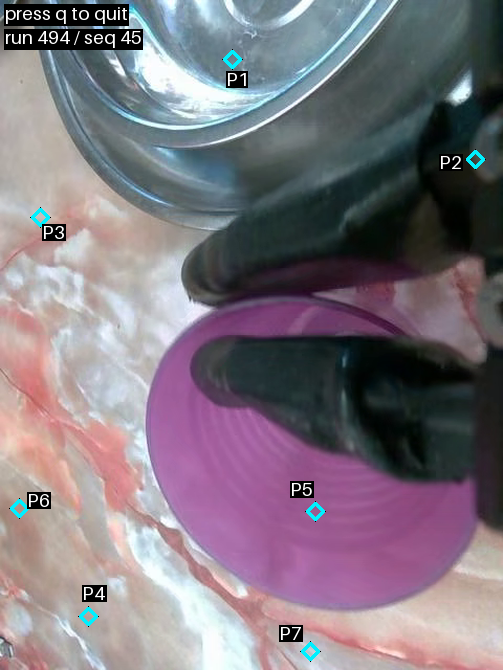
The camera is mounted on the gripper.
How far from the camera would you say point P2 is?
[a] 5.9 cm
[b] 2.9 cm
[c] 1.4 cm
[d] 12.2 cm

a

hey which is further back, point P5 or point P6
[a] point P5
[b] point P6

b

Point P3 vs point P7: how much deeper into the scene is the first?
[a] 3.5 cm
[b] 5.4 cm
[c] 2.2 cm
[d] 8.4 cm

b

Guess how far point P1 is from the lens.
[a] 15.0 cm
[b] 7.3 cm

a

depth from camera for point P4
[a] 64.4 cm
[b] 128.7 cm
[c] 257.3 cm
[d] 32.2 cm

d

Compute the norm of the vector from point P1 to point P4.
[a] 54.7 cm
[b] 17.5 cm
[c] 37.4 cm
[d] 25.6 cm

c

